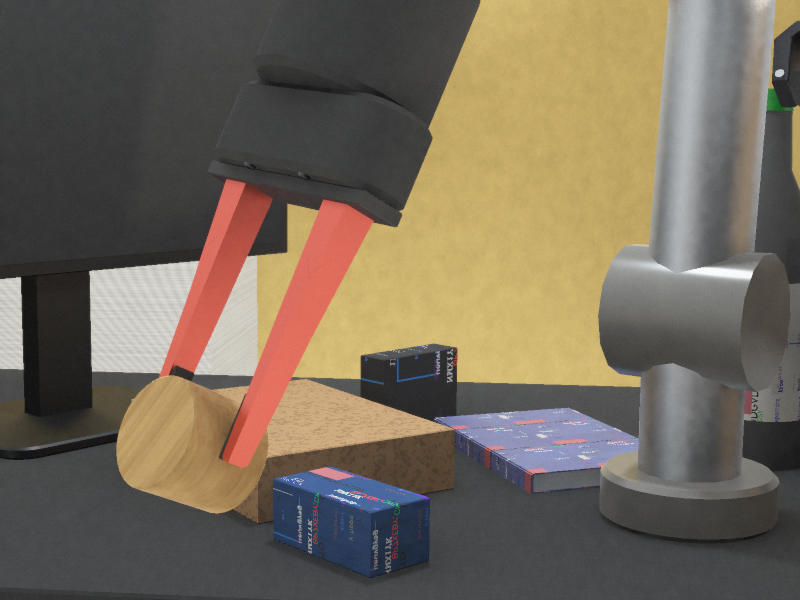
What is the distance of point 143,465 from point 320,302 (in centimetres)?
9.0

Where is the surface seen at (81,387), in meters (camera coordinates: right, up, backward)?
(-0.289, -0.079, -1.188)

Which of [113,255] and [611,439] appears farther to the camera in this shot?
[113,255]

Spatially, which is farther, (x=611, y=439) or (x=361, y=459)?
(x=611, y=439)

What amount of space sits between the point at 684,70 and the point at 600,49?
4016 millimetres

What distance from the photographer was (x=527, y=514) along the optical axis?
0.92m

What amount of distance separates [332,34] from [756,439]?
2.181 feet

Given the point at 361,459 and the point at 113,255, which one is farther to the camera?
the point at 113,255

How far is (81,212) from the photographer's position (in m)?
1.16

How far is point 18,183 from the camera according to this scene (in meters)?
1.11

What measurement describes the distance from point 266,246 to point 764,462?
544 millimetres

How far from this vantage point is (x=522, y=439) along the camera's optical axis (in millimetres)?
1072

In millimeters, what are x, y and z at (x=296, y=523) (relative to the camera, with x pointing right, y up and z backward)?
(-66, -143, -838)

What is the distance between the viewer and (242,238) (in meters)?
0.53

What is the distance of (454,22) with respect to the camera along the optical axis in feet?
1.67

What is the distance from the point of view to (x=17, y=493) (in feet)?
3.14

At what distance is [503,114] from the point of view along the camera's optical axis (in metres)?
4.61
